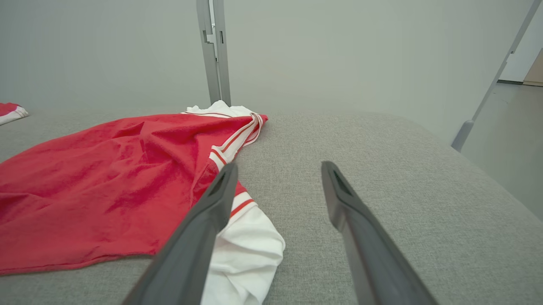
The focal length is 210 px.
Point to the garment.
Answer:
(106, 181)

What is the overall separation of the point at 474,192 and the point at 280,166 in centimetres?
26.7

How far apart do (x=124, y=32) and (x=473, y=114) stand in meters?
1.301

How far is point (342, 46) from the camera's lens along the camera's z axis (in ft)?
2.232

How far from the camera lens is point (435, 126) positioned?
0.835 metres

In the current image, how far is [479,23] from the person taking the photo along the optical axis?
2.065 ft

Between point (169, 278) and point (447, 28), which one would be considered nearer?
point (169, 278)

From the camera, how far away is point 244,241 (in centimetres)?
17.4

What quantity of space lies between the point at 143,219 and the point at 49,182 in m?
0.136

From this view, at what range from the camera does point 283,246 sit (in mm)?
181

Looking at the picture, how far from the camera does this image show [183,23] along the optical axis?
643 millimetres

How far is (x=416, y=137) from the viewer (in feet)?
1.305

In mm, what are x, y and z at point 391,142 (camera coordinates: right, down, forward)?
(215, -18, 371)

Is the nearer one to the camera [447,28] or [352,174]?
[352,174]

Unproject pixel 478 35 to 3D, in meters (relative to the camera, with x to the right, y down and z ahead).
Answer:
(0.680, -0.383, 0.649)

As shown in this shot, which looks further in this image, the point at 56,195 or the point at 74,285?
the point at 56,195

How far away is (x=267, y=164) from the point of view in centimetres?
29.4

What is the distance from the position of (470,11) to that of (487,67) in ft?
0.721
